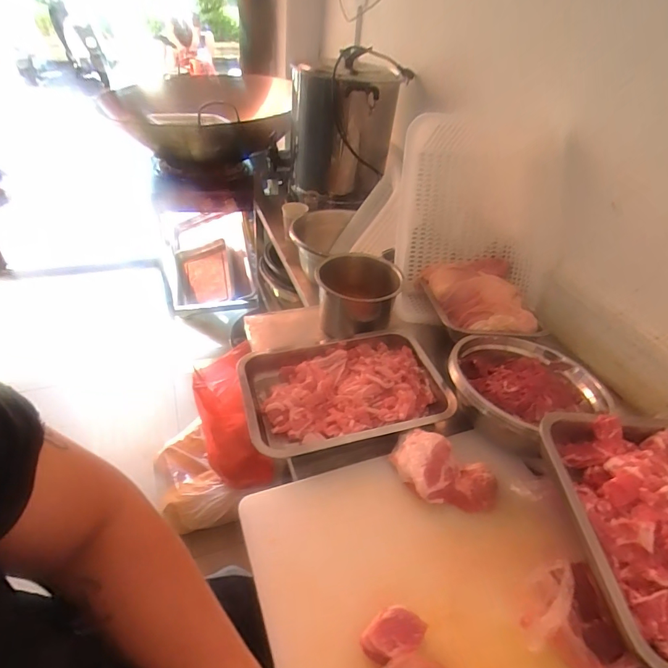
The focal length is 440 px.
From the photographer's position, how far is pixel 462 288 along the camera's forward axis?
836 mm

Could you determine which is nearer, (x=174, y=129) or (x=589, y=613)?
(x=589, y=613)

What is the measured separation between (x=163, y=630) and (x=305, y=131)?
1311mm

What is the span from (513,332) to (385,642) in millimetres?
519

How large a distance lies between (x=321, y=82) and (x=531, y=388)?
0.903 metres

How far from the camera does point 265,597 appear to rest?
468 mm

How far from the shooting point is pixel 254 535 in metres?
0.498

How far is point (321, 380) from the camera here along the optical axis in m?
0.693

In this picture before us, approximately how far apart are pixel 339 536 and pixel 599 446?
0.333 metres

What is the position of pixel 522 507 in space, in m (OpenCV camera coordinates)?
(0.240, 0.221, 0.559)

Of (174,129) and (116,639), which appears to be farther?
(174,129)

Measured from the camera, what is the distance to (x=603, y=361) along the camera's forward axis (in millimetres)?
816

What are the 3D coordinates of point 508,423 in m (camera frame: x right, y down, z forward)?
(0.237, 0.122, 0.596)

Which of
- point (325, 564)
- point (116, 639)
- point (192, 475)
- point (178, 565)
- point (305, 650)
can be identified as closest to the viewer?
point (116, 639)

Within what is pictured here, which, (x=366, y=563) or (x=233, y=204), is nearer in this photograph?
(x=366, y=563)

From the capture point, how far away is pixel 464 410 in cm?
67.2

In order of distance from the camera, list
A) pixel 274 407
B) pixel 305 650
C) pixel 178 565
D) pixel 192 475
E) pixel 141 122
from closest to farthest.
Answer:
pixel 178 565 < pixel 305 650 < pixel 274 407 < pixel 192 475 < pixel 141 122

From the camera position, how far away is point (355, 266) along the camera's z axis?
2.812ft

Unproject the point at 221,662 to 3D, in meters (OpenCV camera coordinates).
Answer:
(-0.086, 0.250, 0.335)

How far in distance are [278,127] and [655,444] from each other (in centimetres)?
134.8

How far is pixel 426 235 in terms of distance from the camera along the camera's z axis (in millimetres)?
948

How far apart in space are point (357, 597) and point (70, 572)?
28.6cm

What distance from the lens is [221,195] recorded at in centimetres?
161.6
